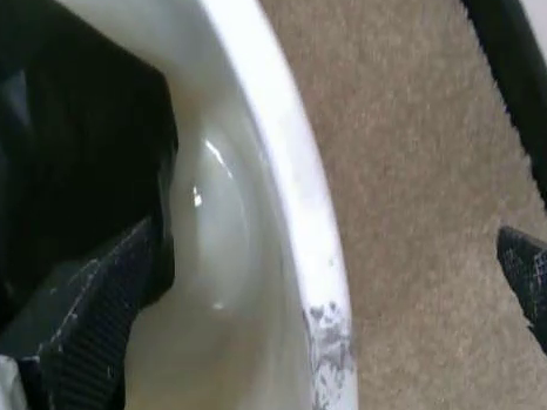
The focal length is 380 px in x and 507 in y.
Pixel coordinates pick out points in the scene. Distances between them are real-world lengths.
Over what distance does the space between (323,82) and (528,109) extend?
0.177 m

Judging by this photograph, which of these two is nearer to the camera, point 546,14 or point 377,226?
point 546,14

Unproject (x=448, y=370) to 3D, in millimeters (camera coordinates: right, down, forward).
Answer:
(168, 119, 358)

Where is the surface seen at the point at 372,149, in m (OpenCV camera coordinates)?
(0.091, -0.038, 0.353)

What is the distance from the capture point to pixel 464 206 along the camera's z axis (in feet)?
1.161

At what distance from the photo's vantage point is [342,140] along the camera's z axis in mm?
352

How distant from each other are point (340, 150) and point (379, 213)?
0.185ft

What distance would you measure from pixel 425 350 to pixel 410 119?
0.539 feet

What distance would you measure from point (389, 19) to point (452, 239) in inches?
6.42

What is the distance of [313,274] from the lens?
0.079 metres

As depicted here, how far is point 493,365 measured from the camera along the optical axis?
0.355 meters

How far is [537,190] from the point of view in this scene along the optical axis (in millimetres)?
348

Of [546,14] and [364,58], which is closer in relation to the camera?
[546,14]

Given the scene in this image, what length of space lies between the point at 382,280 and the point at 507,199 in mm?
130

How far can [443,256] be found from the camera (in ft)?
1.166

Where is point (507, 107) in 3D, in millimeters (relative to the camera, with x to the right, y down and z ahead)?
(213, -66, 345)

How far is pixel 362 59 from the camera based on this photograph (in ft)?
1.149

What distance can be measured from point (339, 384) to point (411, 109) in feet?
1.013

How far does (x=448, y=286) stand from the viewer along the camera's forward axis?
14.01 inches

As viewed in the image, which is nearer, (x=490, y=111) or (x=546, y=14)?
(x=546, y=14)

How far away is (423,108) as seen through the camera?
1.154 ft
